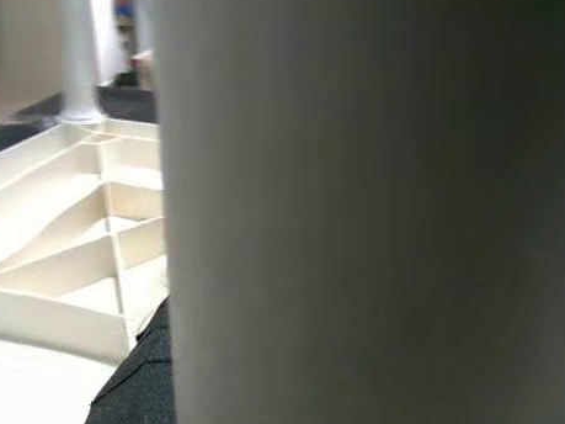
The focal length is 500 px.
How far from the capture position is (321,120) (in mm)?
43

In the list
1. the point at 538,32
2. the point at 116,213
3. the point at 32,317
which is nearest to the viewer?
the point at 538,32

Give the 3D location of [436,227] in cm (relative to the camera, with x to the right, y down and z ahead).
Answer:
(1.3, 0.1, 4.4)

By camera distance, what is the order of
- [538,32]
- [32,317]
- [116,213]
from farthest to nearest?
[116,213], [32,317], [538,32]

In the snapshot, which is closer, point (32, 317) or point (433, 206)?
point (433, 206)

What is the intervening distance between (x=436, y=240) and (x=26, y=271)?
0.286 meters

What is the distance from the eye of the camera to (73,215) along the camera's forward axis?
0.343 m

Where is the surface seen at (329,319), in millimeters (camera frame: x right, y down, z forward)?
(5, 11, 49)

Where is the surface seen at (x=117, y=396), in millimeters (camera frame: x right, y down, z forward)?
(-23, 26, 67)

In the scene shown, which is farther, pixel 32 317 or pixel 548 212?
pixel 32 317

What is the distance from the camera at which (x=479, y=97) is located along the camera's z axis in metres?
0.040

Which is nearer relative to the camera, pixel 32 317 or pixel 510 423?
pixel 510 423

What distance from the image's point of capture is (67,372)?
0.791 ft

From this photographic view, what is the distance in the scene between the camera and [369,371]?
5.0 centimetres

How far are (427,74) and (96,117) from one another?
0.542 m

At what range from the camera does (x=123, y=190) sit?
1.190 feet

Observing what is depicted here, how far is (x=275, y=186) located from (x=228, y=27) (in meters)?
0.015

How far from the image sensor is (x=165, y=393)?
6.6 cm

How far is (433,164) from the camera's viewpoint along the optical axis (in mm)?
42

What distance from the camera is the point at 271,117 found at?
0.045m

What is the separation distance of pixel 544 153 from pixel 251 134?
0.025 metres
